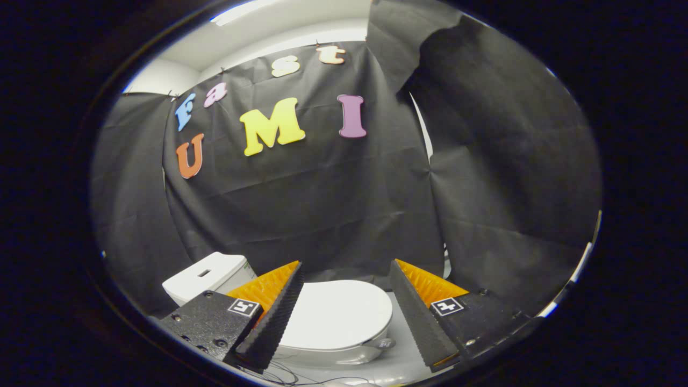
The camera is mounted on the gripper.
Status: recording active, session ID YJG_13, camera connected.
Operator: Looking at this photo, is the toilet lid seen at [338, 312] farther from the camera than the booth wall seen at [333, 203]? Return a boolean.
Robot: False
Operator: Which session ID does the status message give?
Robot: The session ID is YJG_13.
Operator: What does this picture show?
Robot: It shows a fisheye view of a two-fingered gripper in front of a white toilet-like object, with dark cloth and colorful letters behind it.
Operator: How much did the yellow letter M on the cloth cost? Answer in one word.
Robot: Unknown
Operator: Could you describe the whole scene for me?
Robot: A gripper with two orange and black fingers reaches toward a white, rounded toilet-like object with a white boxy part beside it. Behind it hang dark cloths, with colorful letters reading "Fast UMI" attached to them. The view is round and dark at the edges, as if through a fisheye lens.
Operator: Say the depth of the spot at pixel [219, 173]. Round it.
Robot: 86 centimetres
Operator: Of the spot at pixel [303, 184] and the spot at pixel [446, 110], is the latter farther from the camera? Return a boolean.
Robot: False
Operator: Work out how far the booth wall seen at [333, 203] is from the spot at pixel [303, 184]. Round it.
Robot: 22 centimetres
